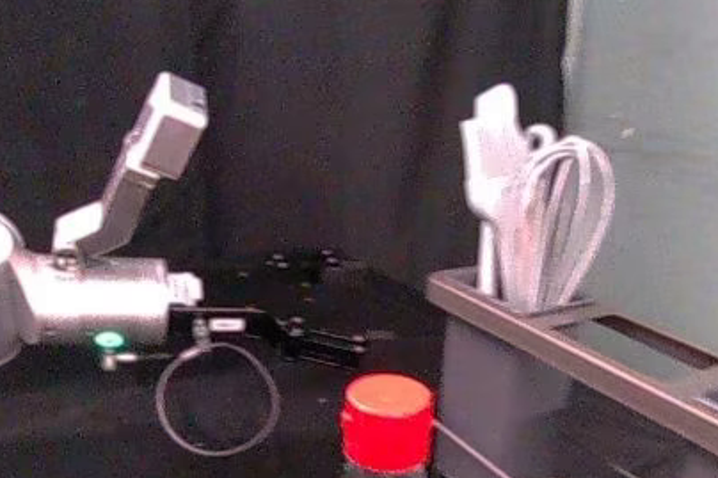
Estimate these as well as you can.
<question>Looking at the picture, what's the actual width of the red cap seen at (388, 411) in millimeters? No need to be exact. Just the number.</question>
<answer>29</answer>
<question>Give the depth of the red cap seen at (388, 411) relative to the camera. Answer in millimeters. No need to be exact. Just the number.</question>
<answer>225</answer>
